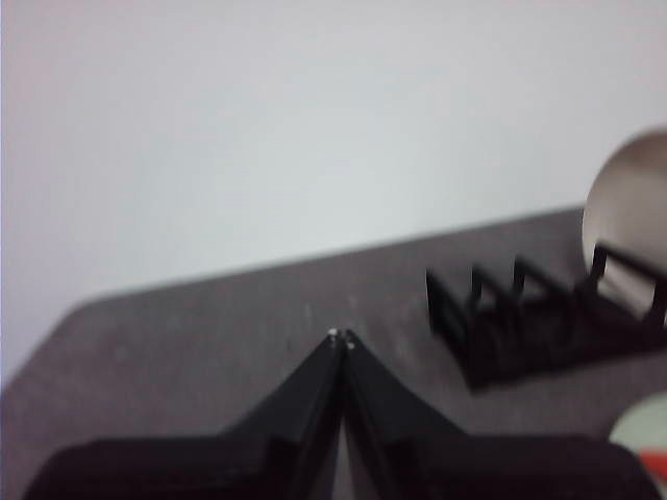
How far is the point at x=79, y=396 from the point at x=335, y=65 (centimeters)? 56.0 cm.
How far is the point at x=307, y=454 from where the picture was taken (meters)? 0.080 m.
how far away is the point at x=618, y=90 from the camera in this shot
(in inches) 32.0 in.
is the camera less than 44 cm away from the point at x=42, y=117 No.
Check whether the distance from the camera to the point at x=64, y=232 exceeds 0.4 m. Yes.
